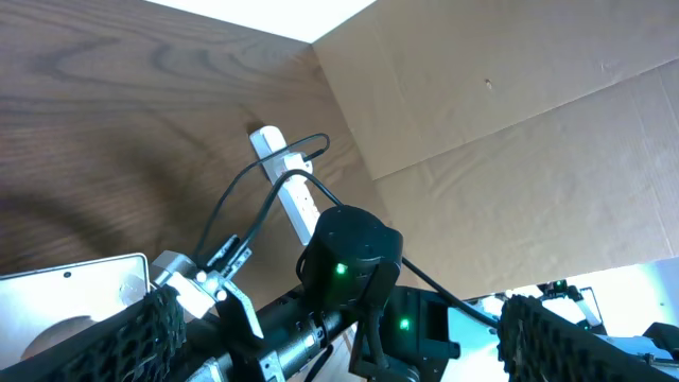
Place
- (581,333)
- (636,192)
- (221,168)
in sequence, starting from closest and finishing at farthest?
(581,333) < (221,168) < (636,192)

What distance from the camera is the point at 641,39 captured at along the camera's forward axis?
68.0cm

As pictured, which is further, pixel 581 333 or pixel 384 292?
pixel 384 292

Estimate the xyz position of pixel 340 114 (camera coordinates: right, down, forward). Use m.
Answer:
(-0.005, -0.208, 0.929)

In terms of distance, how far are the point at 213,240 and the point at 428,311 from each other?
0.880 ft

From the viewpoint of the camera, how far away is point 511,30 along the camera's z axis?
2.468 ft

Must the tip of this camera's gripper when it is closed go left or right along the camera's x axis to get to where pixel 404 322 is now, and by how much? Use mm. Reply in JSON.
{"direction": "right", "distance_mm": 53}

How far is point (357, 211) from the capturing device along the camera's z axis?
0.268 meters

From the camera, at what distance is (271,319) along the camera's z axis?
0.834ft

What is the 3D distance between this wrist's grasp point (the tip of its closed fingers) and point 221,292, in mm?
154

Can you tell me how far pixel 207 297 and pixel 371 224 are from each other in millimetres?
125

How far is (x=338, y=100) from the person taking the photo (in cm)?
93.9

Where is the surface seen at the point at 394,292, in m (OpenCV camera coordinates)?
(0.046, 0.089, 0.305)

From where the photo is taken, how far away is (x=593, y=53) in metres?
0.712

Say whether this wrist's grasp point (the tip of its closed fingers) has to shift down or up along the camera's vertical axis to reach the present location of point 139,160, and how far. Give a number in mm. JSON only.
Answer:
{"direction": "up", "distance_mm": 67}

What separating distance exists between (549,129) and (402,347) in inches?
27.78

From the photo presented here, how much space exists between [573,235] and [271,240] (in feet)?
2.355

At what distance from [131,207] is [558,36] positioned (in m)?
0.847

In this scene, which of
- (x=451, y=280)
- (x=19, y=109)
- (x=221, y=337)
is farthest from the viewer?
(x=451, y=280)

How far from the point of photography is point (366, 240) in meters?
0.250

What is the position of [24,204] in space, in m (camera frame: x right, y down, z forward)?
(-0.255, 0.010, 0.274)

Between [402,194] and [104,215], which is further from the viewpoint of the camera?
[402,194]

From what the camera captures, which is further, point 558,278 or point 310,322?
point 558,278

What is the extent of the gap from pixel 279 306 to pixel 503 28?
0.780 metres

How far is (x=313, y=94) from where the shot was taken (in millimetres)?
823

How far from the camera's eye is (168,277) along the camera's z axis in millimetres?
211

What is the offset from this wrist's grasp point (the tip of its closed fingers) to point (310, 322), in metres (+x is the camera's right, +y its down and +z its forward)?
(-0.024, 0.068, 0.173)
